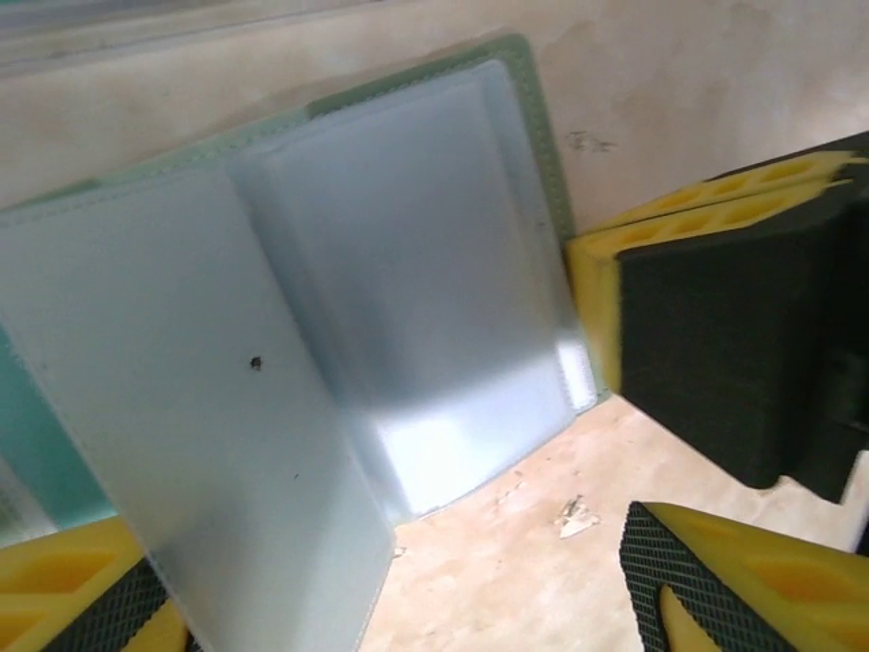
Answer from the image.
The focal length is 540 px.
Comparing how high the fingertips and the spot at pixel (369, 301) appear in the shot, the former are lower.
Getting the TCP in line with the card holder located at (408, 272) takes 0.5 cm to the left and 3.0 cm up.
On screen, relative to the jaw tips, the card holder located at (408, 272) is higher.
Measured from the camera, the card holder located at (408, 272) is 12.3 cm away.
